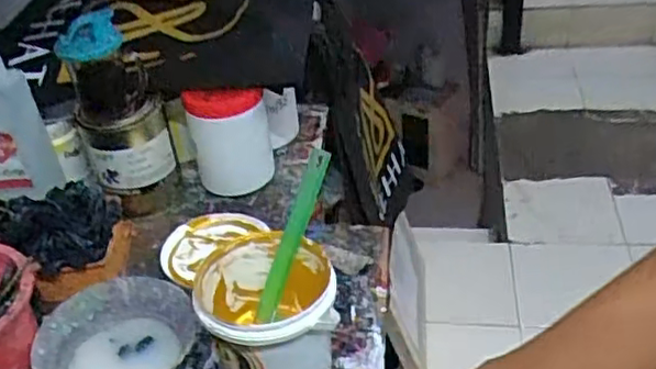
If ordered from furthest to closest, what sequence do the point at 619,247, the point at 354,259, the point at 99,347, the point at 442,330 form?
1. the point at 619,247
2. the point at 442,330
3. the point at 354,259
4. the point at 99,347

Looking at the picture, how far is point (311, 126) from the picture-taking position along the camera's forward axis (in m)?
1.072

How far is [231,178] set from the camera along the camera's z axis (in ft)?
3.114

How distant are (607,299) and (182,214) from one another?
0.658 metres

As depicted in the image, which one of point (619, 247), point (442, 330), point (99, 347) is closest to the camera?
point (99, 347)

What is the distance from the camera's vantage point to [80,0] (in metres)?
1.095

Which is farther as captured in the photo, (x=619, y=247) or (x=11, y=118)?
(x=619, y=247)

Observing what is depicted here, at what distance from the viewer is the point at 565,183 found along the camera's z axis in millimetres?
2130

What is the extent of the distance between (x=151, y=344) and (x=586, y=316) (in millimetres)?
489

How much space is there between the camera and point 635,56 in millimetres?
2658

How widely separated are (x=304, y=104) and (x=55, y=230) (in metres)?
0.473

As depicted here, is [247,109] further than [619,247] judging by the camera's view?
No

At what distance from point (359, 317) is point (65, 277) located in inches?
12.98

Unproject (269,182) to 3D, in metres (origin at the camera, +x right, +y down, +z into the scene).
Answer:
(-0.079, -0.002, 0.962)

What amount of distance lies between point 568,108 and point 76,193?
2117 millimetres

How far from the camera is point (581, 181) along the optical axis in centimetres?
212.7

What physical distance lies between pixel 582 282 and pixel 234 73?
1.416m

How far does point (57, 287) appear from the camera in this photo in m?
0.786

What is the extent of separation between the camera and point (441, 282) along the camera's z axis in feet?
6.119

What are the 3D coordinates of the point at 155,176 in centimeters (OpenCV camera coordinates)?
(-21.6, -1.0, 88.9)

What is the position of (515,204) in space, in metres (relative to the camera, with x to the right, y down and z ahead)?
(0.556, 0.062, 2.158)

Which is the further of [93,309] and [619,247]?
[619,247]

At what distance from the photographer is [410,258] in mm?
1882
